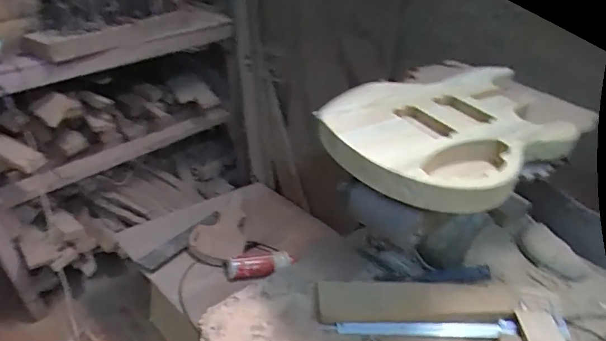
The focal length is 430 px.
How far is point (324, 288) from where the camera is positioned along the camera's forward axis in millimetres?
781

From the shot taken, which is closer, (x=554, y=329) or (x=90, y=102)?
(x=554, y=329)

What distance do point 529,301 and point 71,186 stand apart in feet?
4.243

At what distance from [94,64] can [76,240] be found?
1.843 ft

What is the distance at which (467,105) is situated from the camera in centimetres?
74.9

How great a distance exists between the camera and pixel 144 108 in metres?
1.501

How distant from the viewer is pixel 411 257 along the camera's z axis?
32.67 inches

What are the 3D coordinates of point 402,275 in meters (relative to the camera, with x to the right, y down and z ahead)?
(0.187, 0.198, 0.811)

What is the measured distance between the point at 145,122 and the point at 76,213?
41.7 cm

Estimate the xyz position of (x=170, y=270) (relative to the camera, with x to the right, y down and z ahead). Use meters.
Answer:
(-0.395, 0.299, 1.278)

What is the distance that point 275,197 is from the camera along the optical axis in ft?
5.354

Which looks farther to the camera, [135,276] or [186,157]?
[186,157]

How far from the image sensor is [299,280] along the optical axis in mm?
802

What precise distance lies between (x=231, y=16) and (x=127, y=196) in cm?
73.1

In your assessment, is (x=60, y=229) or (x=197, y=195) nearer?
(x=60, y=229)

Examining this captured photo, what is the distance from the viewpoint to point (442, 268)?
79.5 centimetres

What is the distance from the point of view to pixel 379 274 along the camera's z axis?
2.704 feet

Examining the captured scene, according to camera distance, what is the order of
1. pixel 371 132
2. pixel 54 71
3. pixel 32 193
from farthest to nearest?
pixel 32 193, pixel 54 71, pixel 371 132

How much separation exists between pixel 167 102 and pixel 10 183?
1.782ft

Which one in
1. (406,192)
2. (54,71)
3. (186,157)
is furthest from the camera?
(186,157)

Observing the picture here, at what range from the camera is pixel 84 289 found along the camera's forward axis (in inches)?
61.55

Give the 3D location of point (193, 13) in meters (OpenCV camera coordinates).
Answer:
(-0.372, -0.530, 1.452)

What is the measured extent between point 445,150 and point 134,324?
4.226 feet
